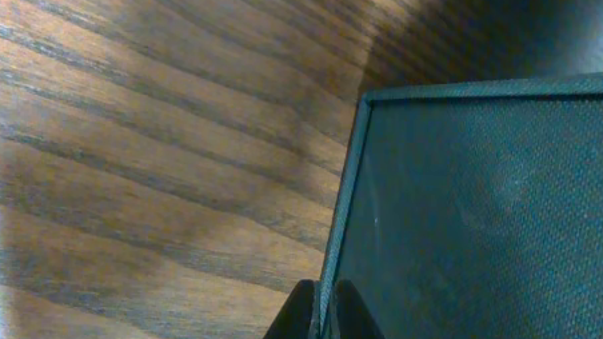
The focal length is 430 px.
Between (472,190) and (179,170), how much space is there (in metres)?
0.07

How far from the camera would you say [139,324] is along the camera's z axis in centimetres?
11.1

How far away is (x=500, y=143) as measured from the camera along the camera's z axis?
0.09 meters

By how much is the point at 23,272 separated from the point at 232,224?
48 mm

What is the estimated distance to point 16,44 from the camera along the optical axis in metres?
0.09

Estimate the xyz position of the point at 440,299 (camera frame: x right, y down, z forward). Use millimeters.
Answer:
(30, 28, 94)

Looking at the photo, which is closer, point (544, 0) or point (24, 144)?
point (24, 144)

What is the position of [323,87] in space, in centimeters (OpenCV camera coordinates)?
(0.7, -2.5, 12.9)

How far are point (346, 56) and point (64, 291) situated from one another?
0.10 m

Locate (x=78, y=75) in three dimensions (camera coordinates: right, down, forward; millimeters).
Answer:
(-50, -21, 97)

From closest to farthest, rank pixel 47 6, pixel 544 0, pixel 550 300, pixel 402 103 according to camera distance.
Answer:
1. pixel 550 300
2. pixel 47 6
3. pixel 402 103
4. pixel 544 0

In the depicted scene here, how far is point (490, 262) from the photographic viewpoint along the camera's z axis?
8.4 centimetres

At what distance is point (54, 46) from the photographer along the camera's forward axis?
9.4 cm

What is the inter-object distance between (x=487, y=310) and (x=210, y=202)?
0.07 m

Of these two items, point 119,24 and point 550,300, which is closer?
point 550,300

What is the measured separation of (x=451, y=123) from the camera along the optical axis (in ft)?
0.32

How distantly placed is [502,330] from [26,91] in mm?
107

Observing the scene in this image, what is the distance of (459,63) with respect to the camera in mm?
156

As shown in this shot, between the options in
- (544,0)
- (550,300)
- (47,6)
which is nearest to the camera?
(550,300)

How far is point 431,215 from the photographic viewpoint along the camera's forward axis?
3.97 inches

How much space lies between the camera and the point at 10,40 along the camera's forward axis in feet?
0.30

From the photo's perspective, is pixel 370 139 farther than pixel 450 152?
Yes

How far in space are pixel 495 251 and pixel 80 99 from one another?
0.09 meters
